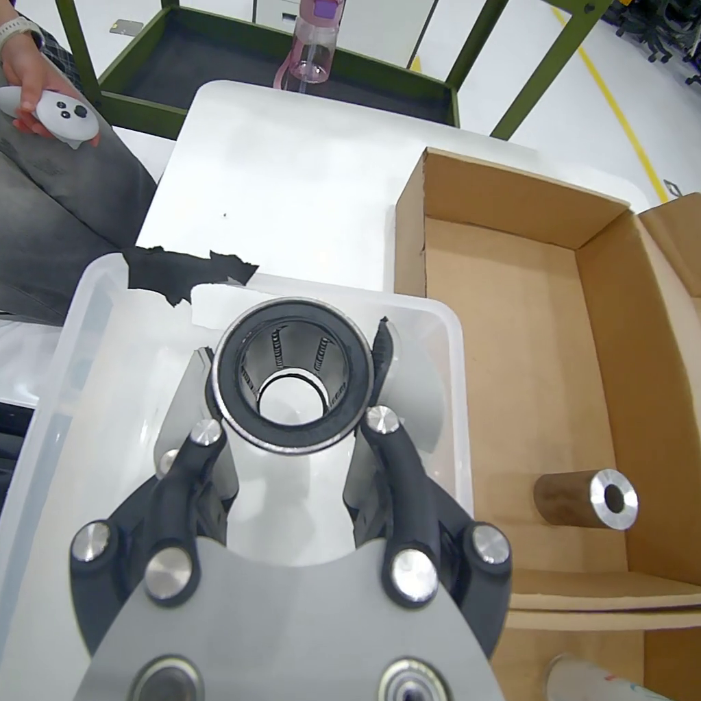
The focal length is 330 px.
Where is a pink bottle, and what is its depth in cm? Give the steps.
Pixel: (311, 40)
Endpoints: (292, 38), (334, 52)
Span in the image = sqrt((334 - 292)^2 + (52 - 38)^2) = 44 px
Actual span ≈ 7.5 cm
Distance from the camera = focal length * actual span / span in the image = 330 * 7.5 / 44 = 56.2 cm
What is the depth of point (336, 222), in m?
0.319
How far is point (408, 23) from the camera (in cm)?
131.1
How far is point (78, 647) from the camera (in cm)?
18.3
